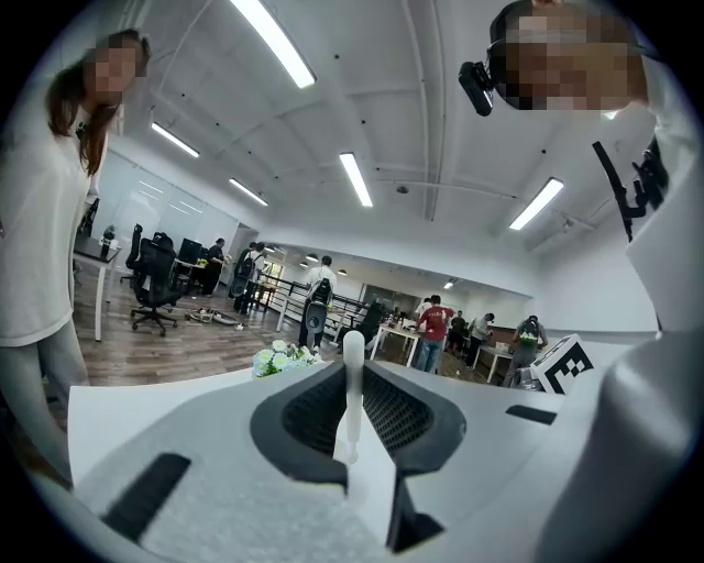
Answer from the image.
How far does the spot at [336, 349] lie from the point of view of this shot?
315.4 cm
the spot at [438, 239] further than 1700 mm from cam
Yes
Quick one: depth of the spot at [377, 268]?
525.1 cm
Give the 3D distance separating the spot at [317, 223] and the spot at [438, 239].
335.5 cm
